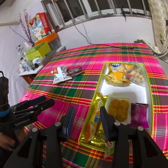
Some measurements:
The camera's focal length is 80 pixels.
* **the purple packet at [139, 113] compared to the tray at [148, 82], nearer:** purple packet
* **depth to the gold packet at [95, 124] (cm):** 16.0
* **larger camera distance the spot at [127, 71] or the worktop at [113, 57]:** worktop at [113, 57]
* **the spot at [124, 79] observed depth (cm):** 19.2
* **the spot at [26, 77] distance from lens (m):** 1.027
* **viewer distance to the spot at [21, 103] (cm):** 17.5
